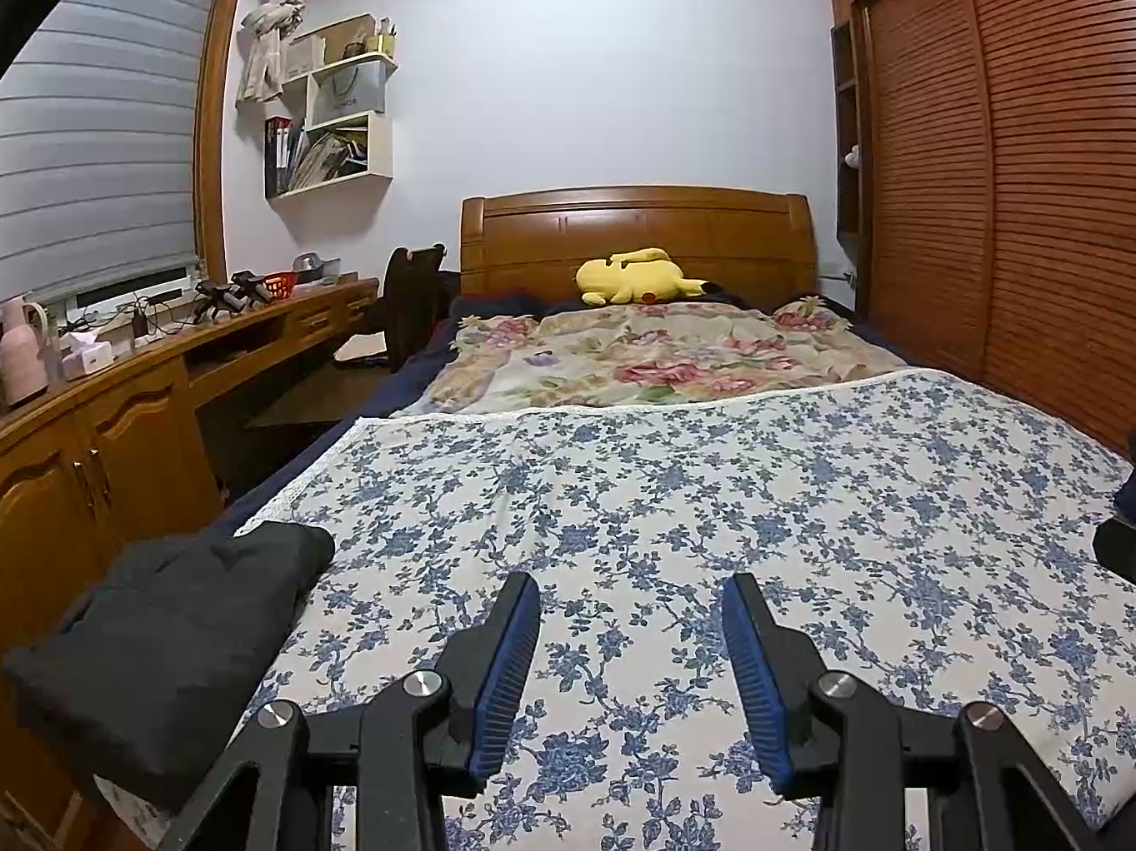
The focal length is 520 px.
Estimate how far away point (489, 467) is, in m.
0.699
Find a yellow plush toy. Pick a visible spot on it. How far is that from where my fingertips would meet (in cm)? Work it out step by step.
Where the fingertips would meet: at (631, 596), depth ≈ 13.1 cm
Yellow plush toy: at (645, 276), depth ≈ 169.6 cm
Ahead = object depth − fingertip depth = 169.6 − 13.1 = 156.5 cm
Right of the fingertips ≈ 4.7 cm
Down from the fingertips ≈ -68.1 cm
Straight-line distance = √(ahead² + right² + down²) = √(156.5² + 4.7² + (-68.1)²) = 170.7 cm
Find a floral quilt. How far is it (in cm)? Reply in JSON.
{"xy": [701, 350], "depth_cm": 131.5}
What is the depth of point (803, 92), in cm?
164.0
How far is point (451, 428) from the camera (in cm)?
84.9
